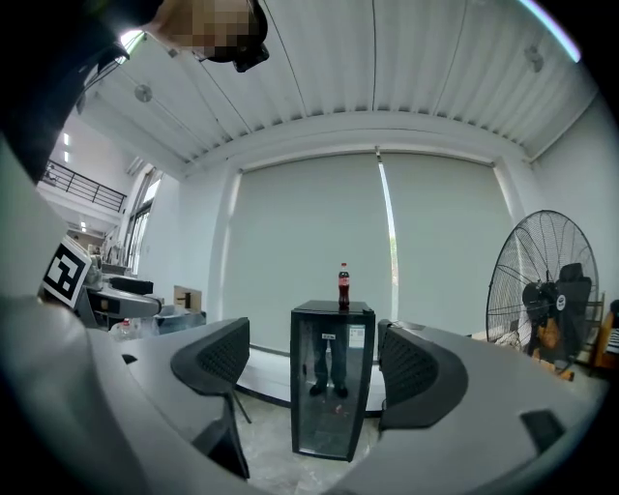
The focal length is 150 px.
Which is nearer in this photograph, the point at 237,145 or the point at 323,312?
the point at 323,312

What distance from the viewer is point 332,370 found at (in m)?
0.53

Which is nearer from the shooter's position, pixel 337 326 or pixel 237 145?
pixel 337 326

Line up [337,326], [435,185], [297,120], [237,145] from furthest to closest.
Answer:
[237,145], [297,120], [435,185], [337,326]

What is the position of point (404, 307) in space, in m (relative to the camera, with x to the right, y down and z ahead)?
(0.760, 0.469, 1.024)

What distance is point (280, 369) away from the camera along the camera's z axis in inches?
39.65

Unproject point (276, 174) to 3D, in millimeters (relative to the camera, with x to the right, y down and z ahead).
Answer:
(-403, -874, 1554)

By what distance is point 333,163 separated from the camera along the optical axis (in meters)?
1.42

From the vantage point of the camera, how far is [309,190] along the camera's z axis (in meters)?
1.41

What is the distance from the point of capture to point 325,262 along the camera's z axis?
48.79 inches

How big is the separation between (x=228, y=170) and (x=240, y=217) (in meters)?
0.62

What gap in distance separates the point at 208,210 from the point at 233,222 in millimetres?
335

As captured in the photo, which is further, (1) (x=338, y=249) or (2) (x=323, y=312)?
(1) (x=338, y=249)

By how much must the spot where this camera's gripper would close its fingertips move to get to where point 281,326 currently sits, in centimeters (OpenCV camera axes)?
(-25.5, 63.3, 111.1)

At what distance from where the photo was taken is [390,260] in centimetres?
112.3

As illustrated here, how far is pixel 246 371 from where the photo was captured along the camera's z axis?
100.4 cm

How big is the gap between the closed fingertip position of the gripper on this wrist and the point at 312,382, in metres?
0.70

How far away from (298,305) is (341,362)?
2.407 ft

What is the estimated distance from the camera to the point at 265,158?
1529mm

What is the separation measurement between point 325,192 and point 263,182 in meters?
0.76

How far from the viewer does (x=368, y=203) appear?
4.122 ft

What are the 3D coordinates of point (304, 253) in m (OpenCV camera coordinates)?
(-0.061, 0.033, 1.297)

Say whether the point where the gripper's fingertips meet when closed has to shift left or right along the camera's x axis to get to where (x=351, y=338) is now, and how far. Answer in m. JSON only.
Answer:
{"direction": "right", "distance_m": 0.175}

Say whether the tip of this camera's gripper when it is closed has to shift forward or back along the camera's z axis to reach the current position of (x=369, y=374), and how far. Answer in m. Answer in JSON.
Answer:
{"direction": "forward", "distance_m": 0.378}

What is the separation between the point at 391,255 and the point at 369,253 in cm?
18.2

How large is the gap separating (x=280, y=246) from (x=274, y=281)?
1.110ft

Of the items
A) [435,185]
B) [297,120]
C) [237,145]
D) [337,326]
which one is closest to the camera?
[337,326]
